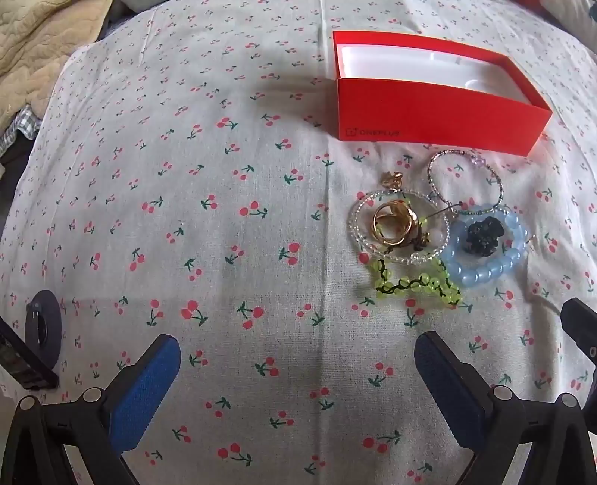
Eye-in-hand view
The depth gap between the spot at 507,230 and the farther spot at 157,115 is 7.5 centimeters.
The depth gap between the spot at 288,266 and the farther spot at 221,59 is 9.8 centimeters.
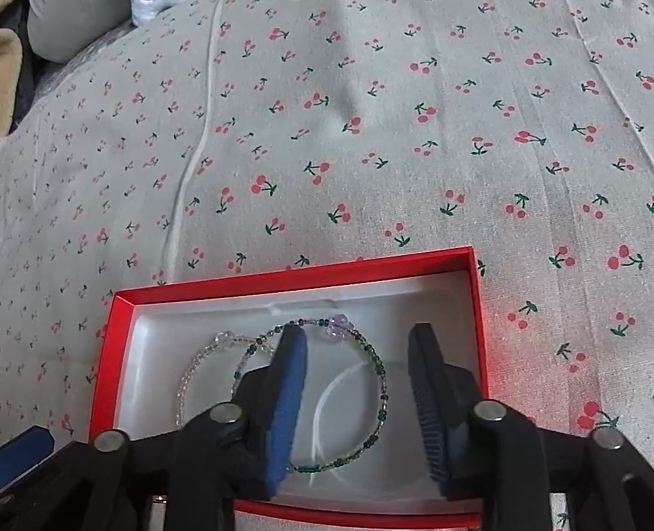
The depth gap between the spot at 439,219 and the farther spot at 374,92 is 5.0 centimeters.
